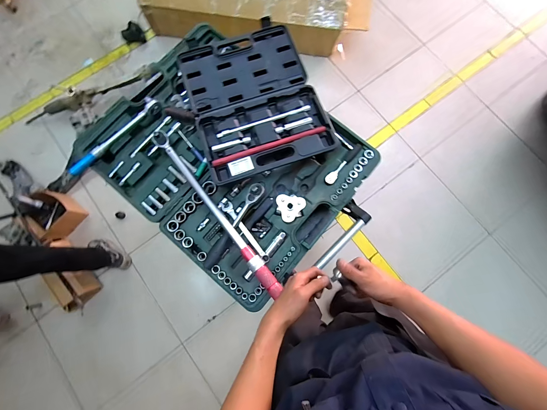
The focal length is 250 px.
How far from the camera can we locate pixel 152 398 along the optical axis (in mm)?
1344

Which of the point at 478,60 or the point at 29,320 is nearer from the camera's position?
the point at 29,320

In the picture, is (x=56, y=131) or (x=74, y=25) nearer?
(x=56, y=131)

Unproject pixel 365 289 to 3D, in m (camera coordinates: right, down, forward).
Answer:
(0.166, 0.153, 0.445)

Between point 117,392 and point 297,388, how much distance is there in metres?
1.50

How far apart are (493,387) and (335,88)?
1.85 m

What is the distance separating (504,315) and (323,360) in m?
1.67

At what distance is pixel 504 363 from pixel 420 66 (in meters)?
1.98

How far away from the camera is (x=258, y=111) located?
65.8 cm

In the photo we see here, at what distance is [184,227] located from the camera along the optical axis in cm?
64.2

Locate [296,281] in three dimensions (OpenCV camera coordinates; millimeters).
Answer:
(43, 147, 472)

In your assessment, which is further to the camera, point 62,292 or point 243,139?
point 62,292

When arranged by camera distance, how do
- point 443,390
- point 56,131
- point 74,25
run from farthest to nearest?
point 74,25 > point 56,131 > point 443,390

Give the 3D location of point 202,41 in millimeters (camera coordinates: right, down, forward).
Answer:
(-218, -502, 756)

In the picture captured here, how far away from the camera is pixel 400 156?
1.55 meters

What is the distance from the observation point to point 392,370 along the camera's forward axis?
307 millimetres

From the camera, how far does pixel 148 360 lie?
4.517ft

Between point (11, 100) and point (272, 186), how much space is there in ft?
6.61

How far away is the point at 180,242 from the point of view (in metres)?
0.63

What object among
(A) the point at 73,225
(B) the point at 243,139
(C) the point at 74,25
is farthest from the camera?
(C) the point at 74,25

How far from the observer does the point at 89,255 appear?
4.415 feet

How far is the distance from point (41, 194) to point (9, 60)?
968 millimetres

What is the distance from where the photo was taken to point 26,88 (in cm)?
160.4
